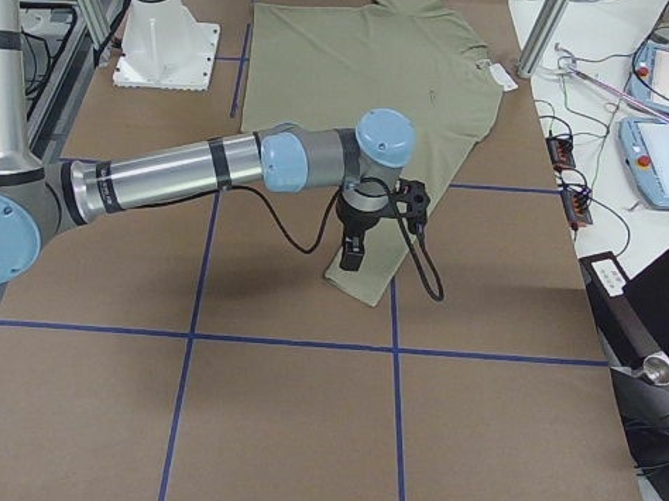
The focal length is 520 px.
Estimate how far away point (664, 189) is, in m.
1.31
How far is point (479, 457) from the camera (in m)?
0.90
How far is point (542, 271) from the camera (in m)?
1.10
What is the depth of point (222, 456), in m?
0.90
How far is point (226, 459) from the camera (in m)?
0.89
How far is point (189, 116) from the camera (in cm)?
134.9
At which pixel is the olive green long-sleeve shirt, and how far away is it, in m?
(408, 51), 1.500 m
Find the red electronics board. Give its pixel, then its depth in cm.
(559, 148), 137.6 cm
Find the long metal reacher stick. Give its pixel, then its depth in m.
(568, 61), 1.625 m
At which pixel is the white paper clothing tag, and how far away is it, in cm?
(500, 74), 144.0 cm
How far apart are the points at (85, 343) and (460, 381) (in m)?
0.72
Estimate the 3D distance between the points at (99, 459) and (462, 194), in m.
0.92
